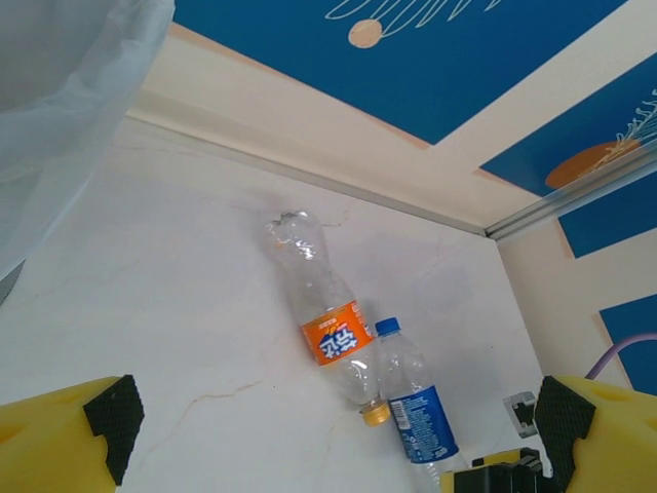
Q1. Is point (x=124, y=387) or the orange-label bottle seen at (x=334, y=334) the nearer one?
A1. point (x=124, y=387)

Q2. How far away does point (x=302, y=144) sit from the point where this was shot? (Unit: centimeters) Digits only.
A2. 57.0

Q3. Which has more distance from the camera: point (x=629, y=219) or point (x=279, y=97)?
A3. point (x=629, y=219)

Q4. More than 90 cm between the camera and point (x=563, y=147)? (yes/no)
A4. No.

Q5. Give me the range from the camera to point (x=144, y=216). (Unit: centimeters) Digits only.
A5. 41.7

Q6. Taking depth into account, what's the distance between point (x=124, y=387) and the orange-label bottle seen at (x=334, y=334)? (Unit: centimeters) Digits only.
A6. 34.9

